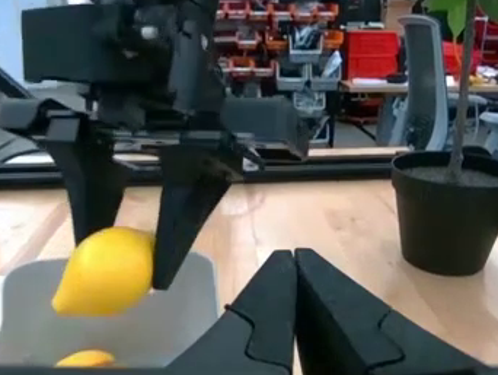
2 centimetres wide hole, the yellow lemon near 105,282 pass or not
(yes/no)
no
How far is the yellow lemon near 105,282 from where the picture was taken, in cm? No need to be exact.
about 24 centimetres
